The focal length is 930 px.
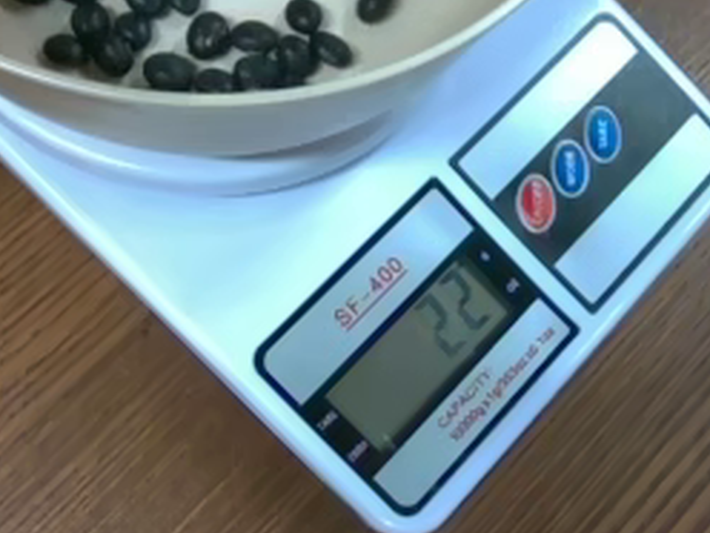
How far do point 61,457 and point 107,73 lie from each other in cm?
9.6

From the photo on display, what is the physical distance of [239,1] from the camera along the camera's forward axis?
0.229 metres

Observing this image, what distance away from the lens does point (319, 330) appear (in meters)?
0.229

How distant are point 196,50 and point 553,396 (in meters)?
0.131

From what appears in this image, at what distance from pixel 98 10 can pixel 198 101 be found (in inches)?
3.31

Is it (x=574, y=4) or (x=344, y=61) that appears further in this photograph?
(x=574, y=4)

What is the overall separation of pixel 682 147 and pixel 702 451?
8.5 centimetres

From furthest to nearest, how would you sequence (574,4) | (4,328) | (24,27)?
1. (574,4)
2. (4,328)
3. (24,27)

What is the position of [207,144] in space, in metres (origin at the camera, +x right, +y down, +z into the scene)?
(-0.028, -0.023, 0.176)

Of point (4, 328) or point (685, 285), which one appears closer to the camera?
point (4, 328)

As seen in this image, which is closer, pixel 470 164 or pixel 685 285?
pixel 470 164

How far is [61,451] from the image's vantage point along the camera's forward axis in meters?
0.234

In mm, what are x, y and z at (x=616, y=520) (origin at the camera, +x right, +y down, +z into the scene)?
(71, 69, 249)

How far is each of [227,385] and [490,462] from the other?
0.225ft

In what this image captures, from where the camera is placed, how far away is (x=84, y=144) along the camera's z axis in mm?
211

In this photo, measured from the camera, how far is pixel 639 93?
26.0 centimetres

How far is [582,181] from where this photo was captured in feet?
0.827

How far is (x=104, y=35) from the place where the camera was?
0.216 meters

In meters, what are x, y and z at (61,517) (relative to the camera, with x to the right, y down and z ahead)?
(-0.073, 0.062, 0.230)

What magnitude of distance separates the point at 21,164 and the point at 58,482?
7.9 centimetres

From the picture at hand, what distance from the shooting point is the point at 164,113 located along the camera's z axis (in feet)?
0.507

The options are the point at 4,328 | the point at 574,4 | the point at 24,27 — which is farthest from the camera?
the point at 574,4

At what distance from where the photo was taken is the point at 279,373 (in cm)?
22.5
